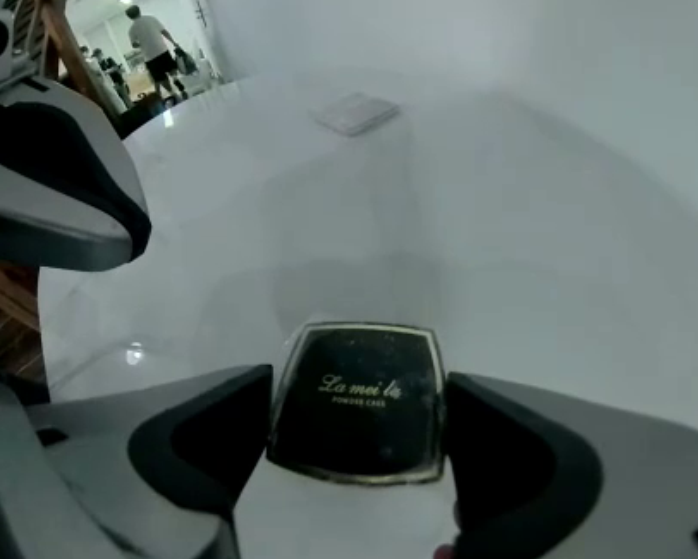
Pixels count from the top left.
Prompt: Please determine whether the black compact located at (356, 403) is closer to the camera than pixel (403, 229).
1: No
2: Yes
Response: 2

Prompt: Please determine whether pixel (215, 105) is closer to the camera than pixel (246, 47).
1: Yes
2: No
Response: 1

Prompt: Please determine whether pixel (523, 172) is closer to the camera than pixel (497, 282).
1: No
2: Yes
Response: 1

